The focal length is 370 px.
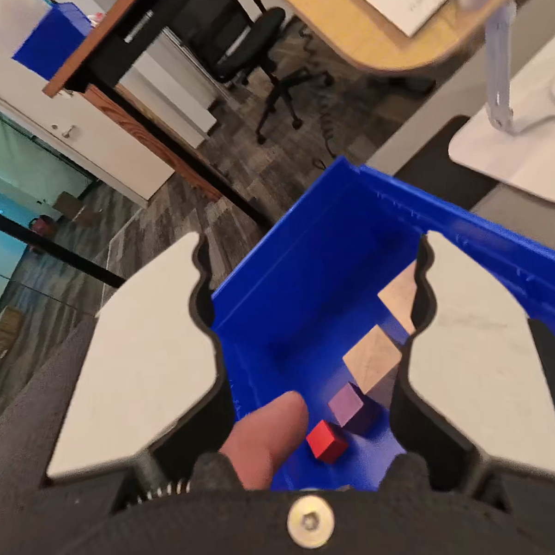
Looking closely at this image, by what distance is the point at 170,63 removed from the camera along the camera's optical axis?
12.278ft

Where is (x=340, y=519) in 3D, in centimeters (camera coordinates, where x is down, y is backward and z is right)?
(3.2, -5.0, 0.9)

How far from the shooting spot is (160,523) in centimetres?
5.2

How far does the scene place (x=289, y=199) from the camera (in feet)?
6.709

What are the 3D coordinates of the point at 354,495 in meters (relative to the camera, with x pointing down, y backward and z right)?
(0.030, -0.052, 0.011)

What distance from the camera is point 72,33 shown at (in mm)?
1178

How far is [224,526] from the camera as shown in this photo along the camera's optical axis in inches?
2.00

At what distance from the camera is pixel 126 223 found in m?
4.157

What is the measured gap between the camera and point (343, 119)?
6.863ft

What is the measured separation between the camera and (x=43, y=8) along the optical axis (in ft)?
3.677

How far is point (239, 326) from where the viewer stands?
1.224ft
